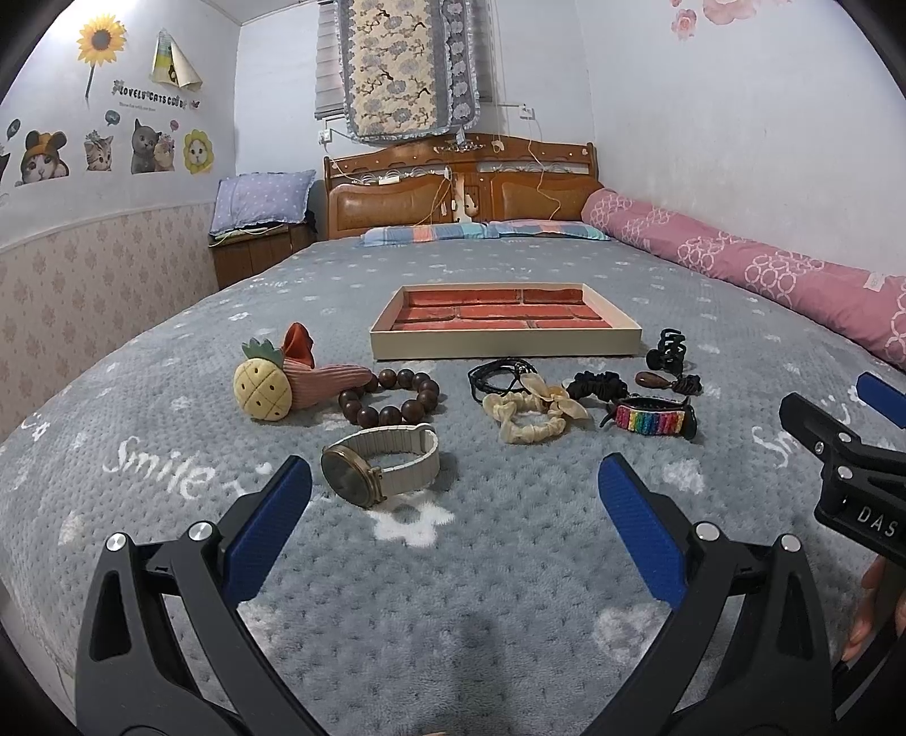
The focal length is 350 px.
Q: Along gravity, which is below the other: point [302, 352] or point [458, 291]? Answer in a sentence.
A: Point [458, 291] is lower.
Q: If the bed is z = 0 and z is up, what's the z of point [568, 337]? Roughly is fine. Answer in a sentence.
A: It's 2 centimetres up.
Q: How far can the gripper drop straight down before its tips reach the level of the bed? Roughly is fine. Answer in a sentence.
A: The tips are 8 centimetres up.
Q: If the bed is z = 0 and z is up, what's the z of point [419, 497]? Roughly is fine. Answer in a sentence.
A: Its height is 0 centimetres.
